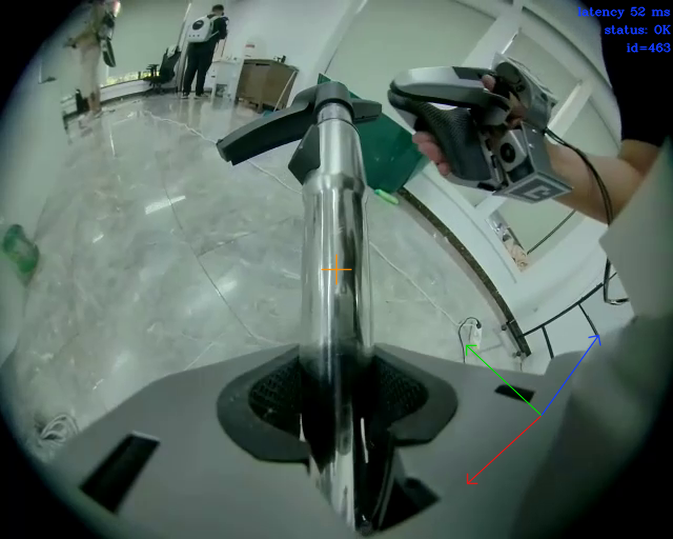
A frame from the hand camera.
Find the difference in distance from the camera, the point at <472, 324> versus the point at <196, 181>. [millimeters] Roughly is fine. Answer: ~295mm
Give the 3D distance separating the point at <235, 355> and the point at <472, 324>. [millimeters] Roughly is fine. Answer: ~1204mm
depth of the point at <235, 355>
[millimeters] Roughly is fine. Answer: ~288mm
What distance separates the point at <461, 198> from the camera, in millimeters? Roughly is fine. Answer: ~1302mm
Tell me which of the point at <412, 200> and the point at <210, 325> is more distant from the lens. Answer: the point at <412, 200>
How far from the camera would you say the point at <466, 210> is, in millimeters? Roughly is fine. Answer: ~1310mm
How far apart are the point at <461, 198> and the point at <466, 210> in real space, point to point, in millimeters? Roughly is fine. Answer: ~130mm
